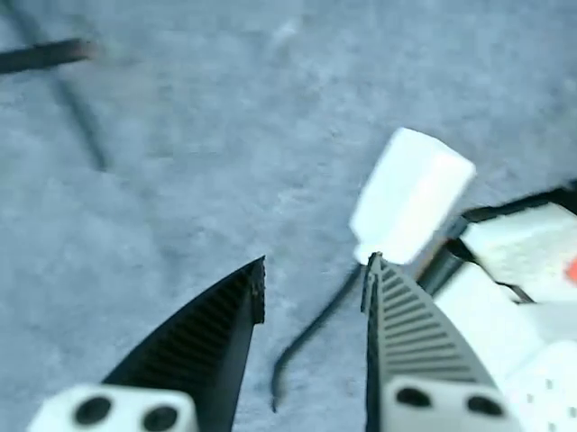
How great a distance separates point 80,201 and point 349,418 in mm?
220

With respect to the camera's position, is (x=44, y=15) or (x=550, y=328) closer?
(x=44, y=15)

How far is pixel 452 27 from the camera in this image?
0.461ft

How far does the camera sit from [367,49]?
0.138m

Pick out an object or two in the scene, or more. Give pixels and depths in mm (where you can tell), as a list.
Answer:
- grey carpet (179, 179): 149 mm
- thin black cord (308, 331)
- white block (411, 197)

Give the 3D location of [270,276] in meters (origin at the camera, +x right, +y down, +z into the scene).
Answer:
(-0.008, 0.027, 0.185)

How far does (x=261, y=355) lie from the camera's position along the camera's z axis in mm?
213

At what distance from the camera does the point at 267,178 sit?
0.157 m

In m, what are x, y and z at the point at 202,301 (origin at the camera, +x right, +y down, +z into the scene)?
(-0.023, 0.022, 0.108)

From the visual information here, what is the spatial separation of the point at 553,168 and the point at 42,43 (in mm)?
206

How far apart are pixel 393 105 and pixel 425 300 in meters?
0.078

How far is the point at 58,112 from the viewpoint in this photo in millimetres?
128

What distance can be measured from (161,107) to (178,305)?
0.292ft

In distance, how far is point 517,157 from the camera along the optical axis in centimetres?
17.9

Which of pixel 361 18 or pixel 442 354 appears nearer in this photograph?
pixel 442 354

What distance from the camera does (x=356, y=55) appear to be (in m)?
0.139

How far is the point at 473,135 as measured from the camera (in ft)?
0.549

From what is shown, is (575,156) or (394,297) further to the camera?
(575,156)
